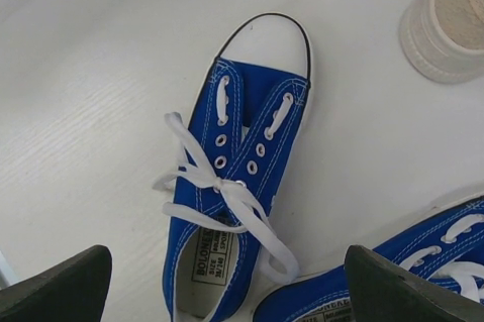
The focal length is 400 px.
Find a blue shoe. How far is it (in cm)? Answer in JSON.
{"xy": [237, 140], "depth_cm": 27.8}
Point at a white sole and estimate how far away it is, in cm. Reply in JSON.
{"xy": [432, 54], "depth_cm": 30.8}
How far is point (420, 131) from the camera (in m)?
0.330
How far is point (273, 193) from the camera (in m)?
0.287
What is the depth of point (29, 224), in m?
0.336
